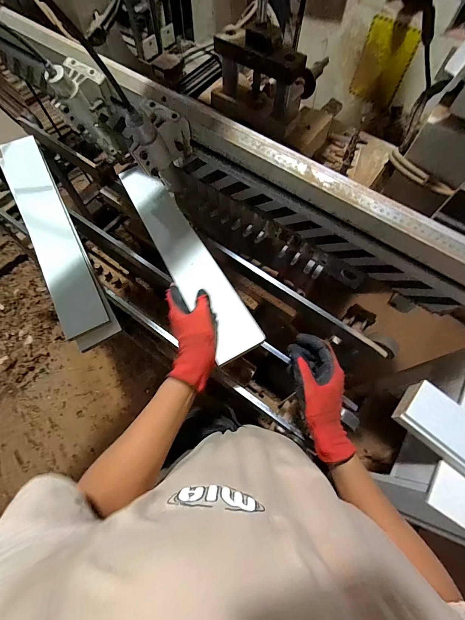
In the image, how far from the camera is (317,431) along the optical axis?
0.426 meters

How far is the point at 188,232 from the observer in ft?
1.937

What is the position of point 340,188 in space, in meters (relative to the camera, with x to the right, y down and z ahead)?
(0.155, -0.175, 0.429)

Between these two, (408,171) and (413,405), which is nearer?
(408,171)

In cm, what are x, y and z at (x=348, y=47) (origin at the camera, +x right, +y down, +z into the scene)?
(49.7, -112.4, 127.8)

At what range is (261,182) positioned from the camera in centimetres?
50.4

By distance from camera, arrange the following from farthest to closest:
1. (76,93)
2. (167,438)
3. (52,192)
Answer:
(52,192) → (76,93) → (167,438)

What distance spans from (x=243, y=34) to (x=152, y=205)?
1.266 feet

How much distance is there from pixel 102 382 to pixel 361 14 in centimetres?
174.5

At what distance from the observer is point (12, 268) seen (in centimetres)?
159.1

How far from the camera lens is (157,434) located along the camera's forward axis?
1.269 ft

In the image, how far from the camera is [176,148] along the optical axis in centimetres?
54.0

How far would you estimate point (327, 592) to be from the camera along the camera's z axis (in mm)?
187

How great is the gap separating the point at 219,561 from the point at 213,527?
2.6cm

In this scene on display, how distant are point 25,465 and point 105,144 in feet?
3.419

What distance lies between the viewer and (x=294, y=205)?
0.500 m

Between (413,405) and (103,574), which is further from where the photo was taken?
(413,405)

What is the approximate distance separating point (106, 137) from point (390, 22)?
1.235 m

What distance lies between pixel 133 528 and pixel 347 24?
1.749 metres

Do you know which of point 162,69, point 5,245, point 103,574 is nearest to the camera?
point 103,574

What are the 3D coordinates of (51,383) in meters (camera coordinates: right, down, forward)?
(-0.670, 0.274, 1.107)

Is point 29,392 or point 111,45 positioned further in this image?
point 29,392

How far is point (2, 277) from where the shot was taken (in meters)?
1.577
